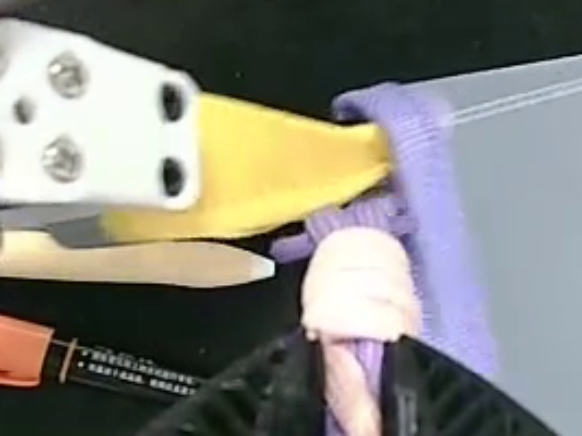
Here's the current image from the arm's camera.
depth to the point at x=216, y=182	0.154 metres
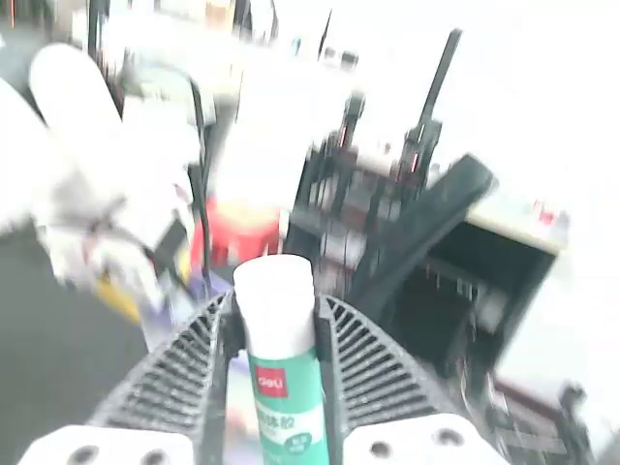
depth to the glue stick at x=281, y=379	0.120 metres
